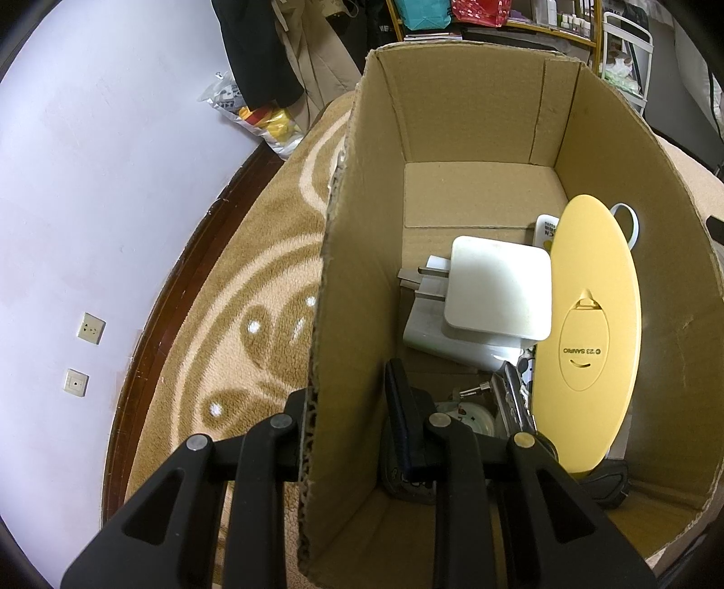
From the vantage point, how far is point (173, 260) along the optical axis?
84.1cm

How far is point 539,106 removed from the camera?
130 mm

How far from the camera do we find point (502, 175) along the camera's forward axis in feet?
0.614

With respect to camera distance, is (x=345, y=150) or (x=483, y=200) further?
(x=483, y=200)

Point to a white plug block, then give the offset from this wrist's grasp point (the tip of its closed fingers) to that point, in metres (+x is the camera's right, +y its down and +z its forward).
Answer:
(434, 326), offset (0.039, -0.019, 0.007)

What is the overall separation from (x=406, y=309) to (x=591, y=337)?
107 millimetres

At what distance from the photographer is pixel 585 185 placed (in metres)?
0.135

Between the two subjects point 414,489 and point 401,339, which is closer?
point 414,489

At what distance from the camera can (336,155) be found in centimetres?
28.5

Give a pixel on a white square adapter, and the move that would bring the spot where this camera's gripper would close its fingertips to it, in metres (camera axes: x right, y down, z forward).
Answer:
(498,290), offset (0.062, -0.037, -0.019)

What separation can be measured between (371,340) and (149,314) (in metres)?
1.014

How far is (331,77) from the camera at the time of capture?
0.725m

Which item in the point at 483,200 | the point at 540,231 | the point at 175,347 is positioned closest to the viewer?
the point at 540,231

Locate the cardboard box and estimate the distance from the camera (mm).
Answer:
[470, 113], 154 mm

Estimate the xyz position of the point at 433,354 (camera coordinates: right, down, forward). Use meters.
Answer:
(0.043, 0.033, 0.152)

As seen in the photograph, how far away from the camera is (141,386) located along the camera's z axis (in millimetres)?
768

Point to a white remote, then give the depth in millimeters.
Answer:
(546, 229), 143 millimeters

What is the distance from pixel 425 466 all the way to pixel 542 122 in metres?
0.222

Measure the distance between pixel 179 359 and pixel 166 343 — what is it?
2.729 feet

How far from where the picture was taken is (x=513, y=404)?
114 millimetres

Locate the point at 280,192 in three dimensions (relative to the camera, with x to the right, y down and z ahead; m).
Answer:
(-0.085, -0.115, 0.288)

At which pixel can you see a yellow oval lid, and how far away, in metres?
[589, 344], 0.089 metres
